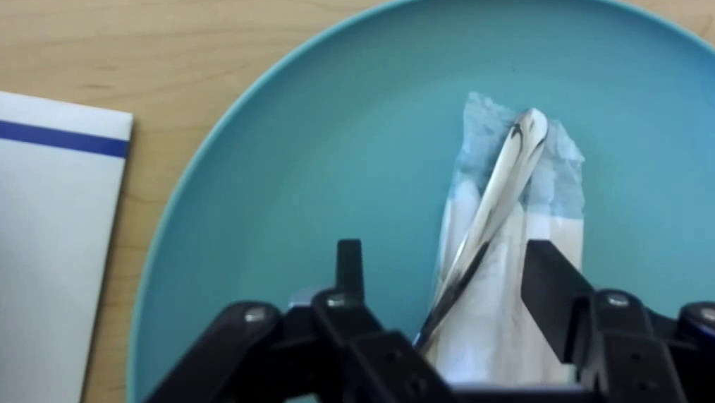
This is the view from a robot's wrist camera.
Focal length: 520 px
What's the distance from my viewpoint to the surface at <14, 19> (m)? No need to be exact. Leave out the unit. 0.18
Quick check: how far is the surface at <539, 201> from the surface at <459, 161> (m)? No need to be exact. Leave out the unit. 0.03
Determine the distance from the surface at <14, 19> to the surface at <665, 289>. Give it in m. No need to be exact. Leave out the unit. 0.26
